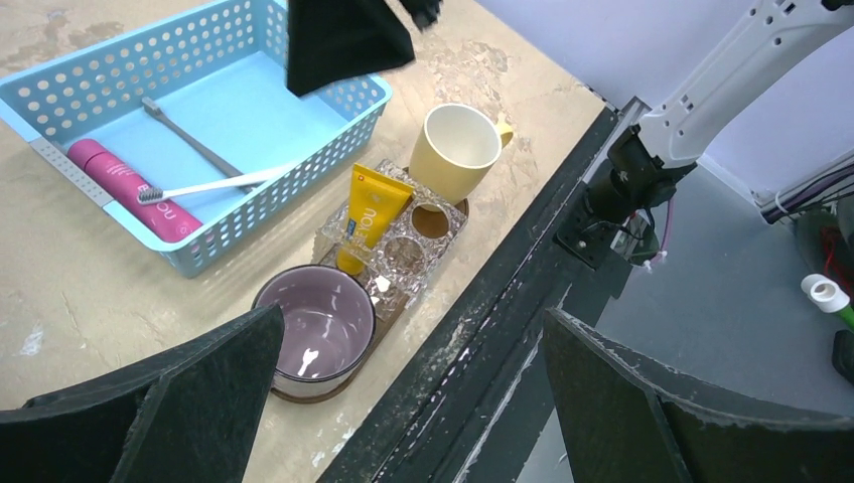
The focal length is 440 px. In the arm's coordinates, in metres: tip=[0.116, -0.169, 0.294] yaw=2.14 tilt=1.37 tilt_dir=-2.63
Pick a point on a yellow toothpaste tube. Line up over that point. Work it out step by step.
Yellow toothpaste tube: pixel (381, 195)
Spot straight below the gripper: (328, 424)
Error right in the picture ~ 0.007 m
Error up in the picture ~ 0.138 m
Picture right, in the arm's axes = (cos(yaw), sin(yaw)) = (cos(2.14), sin(2.14)) = (-0.539, 0.842)
Picture up, in the arm's axes = (-sin(yaw), cos(yaw)) = (-0.842, -0.539)
Move = error right * picture right + error up * picture up = 0.007 * (-0.539, 0.842) + 0.138 * (-0.842, -0.539) = (-0.120, -0.068) m
Target = tip + move = (0.116, -0.169) + (-0.120, -0.068) = (-0.004, -0.237) m
Distance to move = sqrt((-0.120)**2 + (-0.068)**2) = 0.138 m
Already lined up (within 0.02 m)? 0.138 >= 0.02, so no
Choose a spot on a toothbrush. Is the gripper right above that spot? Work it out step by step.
Toothbrush: pixel (155, 195)
Spot straight below the gripper: (328, 424)
Error right in the picture ~ -0.185 m
Error up in the picture ~ 0.185 m
Picture right, in the arm's axes = (cos(yaw), sin(yaw)) = (cos(2.14), sin(2.14)) = (-0.539, 0.842)
Picture up, in the arm's axes = (-sin(yaw), cos(yaw)) = (-0.842, -0.539)
Move = error right * picture right + error up * picture up = -0.185 * (-0.539, 0.842) + 0.185 * (-0.842, -0.539) = (-0.056, -0.255) m
Target = tip + move = (0.116, -0.169) + (-0.056, -0.255) = (0.060, -0.424) m
Distance to move = sqrt((-0.056)**2 + (-0.255)**2) = 0.261 m
Lined up (within 0.02 m)? 0.261 >= 0.02, so no
